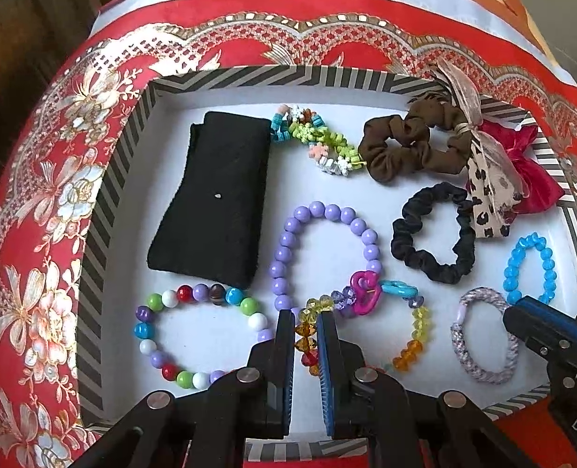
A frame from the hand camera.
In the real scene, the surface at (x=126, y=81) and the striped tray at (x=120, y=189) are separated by 15 cm, point to point.
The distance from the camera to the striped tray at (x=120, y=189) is 16 cm.
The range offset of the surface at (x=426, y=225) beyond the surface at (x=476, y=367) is 4 cm.
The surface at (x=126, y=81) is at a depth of 22 cm.
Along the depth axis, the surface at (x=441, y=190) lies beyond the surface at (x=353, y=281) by 2 cm.
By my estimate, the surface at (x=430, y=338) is 14 cm from the camera.
